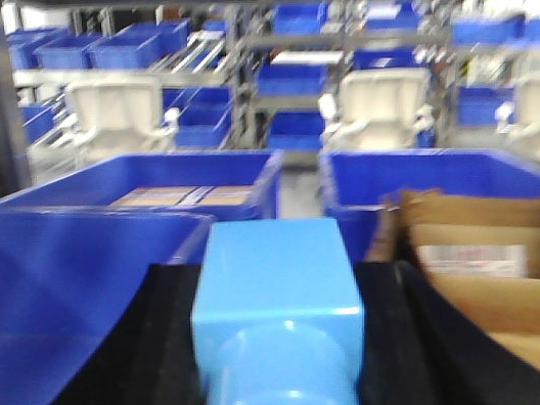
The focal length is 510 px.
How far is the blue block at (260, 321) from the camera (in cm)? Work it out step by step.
Actual size ≈ 2.8 cm
Edge pixels: (192, 321), (362, 321)
Size in the image = 362 − 192 = 170 px
Depth = focal length × actual size / size in the image = 510 × 2.8 / 170 = 8.4 cm
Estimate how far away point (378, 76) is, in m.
2.255
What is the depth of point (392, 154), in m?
0.990
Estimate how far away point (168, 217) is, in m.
0.576
